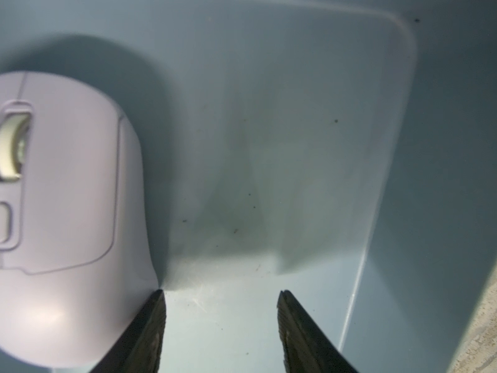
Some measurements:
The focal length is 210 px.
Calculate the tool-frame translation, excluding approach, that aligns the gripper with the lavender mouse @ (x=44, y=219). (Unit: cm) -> Left: 5.0 centimeters, up: 5.3 centimeters.
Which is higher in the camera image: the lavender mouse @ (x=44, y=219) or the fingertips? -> The lavender mouse @ (x=44, y=219).
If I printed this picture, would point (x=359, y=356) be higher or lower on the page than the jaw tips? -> Lower.
